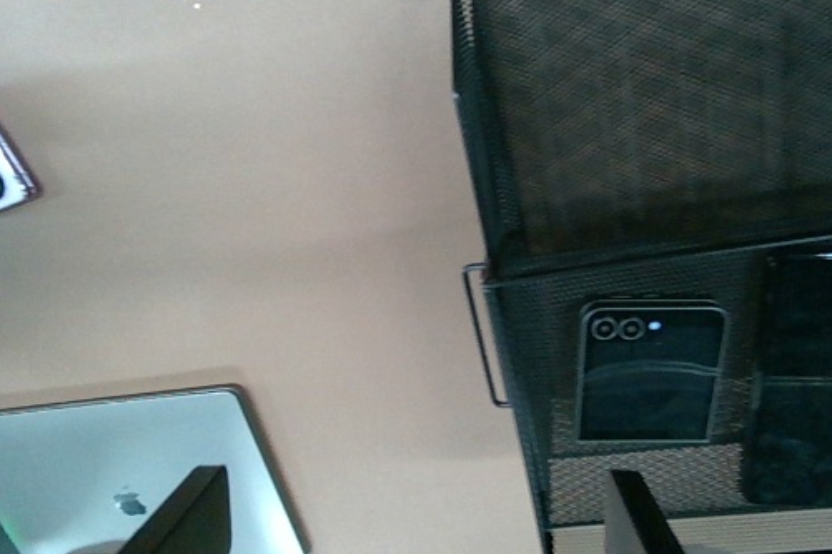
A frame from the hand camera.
[request] If the long black slab phone near [829, 375] were removed, would the number of items to the left of the gripper, from the camera's view, go down? Answer in JSON.
[reply] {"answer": "no"}
[request] If the long black slab phone near [829, 375] were pushed toward the left edge of the photo, would it get horizontally farther from the black flip phone near [651, 371]? Answer in JSON.
[reply] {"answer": "no"}
[request] Which way, left or right, is the wrong direction to pan the camera to centre the black flip phone near [651, 371]? Answer in JSON.
[reply] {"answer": "left"}
